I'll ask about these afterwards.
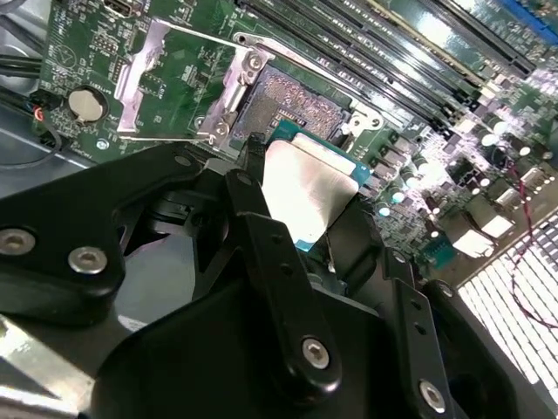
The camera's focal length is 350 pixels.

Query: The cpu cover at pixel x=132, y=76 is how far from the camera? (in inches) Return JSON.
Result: {"value_in": 5.9}
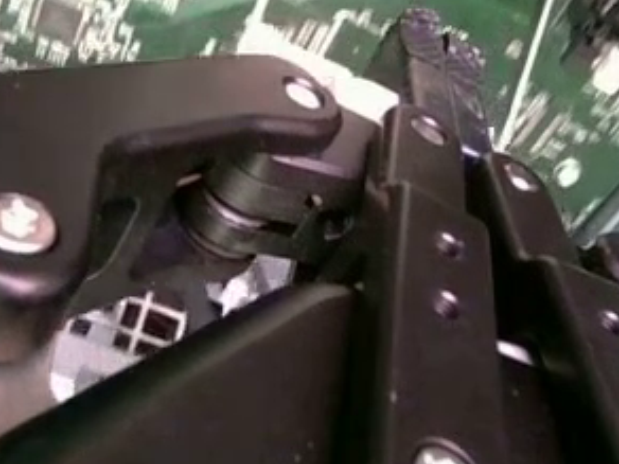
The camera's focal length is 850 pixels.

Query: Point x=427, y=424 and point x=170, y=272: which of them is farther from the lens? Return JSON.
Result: {"value": "point x=170, y=272"}
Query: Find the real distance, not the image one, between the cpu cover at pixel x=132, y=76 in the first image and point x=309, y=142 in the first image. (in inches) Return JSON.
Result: {"value_in": 3.3}
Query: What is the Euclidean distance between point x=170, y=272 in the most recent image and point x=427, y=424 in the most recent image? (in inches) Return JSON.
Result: {"value_in": 1.9}
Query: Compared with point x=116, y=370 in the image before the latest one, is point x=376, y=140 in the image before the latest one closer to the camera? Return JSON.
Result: {"value": false}
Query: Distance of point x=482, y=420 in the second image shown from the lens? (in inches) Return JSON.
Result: {"value_in": 2.8}
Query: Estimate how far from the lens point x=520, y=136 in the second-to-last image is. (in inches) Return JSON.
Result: {"value_in": 8.6}
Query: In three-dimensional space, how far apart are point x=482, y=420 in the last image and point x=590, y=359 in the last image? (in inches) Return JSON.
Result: {"value_in": 0.8}
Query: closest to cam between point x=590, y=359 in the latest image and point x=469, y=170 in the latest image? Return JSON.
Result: {"value": "point x=590, y=359 in the latest image"}
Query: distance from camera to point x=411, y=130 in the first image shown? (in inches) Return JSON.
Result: {"value_in": 8.6}
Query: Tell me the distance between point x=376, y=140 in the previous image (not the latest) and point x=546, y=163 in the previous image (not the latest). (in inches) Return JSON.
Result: {"value_in": 4.3}
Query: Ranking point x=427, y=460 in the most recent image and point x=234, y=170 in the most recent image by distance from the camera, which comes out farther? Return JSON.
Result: {"value": "point x=234, y=170 in the most recent image"}
